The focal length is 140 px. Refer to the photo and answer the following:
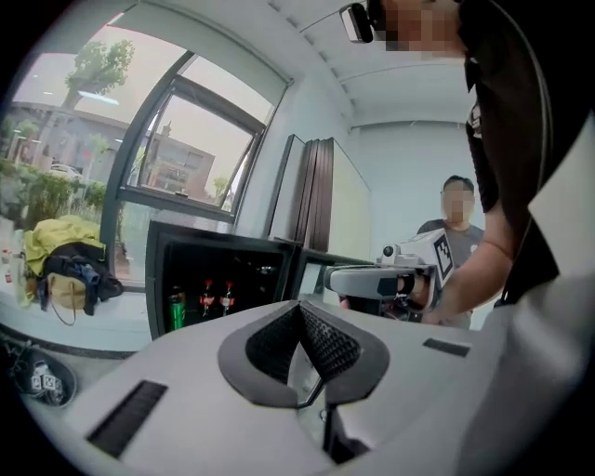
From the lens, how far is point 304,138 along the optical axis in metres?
1.090

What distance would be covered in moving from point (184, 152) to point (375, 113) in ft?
7.217

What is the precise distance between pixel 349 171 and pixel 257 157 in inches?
29.85

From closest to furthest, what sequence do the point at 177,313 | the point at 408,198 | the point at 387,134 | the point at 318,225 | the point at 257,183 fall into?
the point at 177,313, the point at 318,225, the point at 257,183, the point at 408,198, the point at 387,134

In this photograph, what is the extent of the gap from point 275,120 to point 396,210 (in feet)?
4.837

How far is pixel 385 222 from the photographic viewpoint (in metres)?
1.354

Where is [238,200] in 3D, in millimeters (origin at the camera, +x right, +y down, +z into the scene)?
(-492, -295, 1084)

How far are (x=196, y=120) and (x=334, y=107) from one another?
1.520 metres

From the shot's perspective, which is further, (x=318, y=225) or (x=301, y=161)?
(x=301, y=161)

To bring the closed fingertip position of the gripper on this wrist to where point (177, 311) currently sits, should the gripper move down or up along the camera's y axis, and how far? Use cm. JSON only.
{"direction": "down", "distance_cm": 18.5}

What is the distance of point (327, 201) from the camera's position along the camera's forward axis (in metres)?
0.794

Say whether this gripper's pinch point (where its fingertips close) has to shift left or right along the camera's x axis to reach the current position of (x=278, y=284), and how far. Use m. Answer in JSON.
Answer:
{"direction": "left", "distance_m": 0.072}

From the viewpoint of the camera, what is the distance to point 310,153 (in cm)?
96.3

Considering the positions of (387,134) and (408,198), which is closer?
(408,198)

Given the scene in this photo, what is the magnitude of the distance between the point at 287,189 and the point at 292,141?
38.4 cm

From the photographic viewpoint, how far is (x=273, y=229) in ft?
3.076

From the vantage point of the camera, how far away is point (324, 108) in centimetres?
121.2

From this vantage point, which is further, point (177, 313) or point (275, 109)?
point (275, 109)

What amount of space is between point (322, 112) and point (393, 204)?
4.069 ft

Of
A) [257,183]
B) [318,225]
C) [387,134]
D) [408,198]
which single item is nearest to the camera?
[318,225]

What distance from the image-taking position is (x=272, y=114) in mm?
1064

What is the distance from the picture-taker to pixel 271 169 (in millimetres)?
946

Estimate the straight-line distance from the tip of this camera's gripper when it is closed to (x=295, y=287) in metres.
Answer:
0.334

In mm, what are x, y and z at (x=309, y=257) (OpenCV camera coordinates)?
(32, 66, 417)

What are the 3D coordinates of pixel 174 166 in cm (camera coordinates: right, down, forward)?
(-91.5, -51.3, 77.1)

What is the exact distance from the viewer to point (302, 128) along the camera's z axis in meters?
1.056

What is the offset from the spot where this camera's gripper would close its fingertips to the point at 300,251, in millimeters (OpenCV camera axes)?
(-1, -9, 294)
